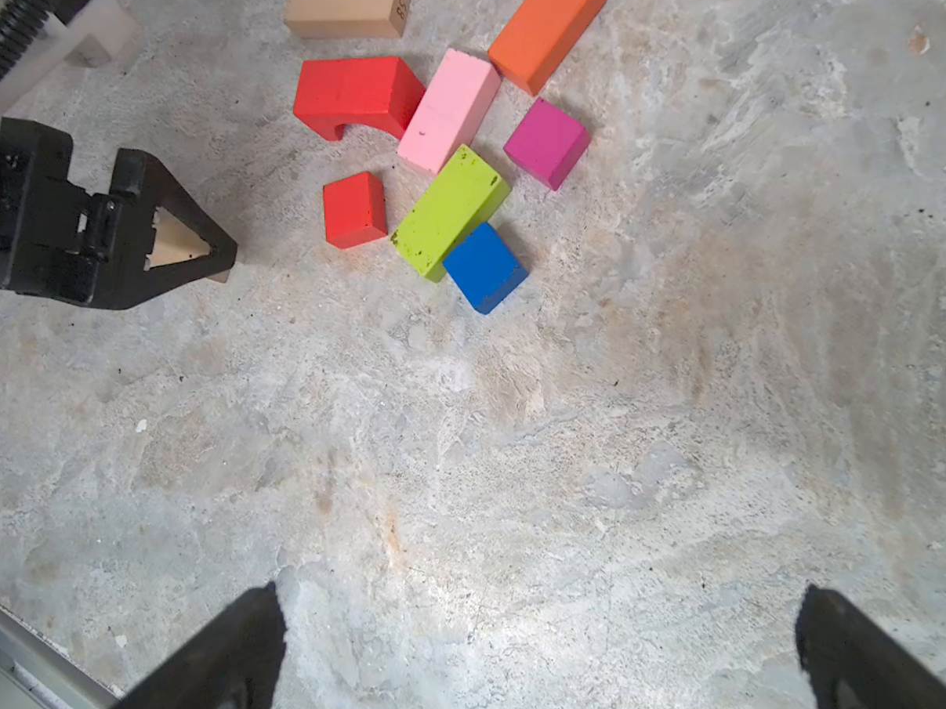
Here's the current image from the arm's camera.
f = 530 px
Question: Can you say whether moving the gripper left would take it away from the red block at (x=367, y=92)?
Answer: No.

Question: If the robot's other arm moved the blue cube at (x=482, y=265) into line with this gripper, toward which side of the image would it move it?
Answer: Right.

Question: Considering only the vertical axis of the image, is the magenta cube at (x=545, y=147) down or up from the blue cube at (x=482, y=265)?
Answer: Up.

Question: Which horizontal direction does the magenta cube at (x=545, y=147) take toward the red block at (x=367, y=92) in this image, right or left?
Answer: Left.

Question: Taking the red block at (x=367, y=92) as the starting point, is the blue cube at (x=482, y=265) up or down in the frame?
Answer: Down.

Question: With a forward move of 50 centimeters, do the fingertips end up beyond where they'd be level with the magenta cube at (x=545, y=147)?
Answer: Yes.

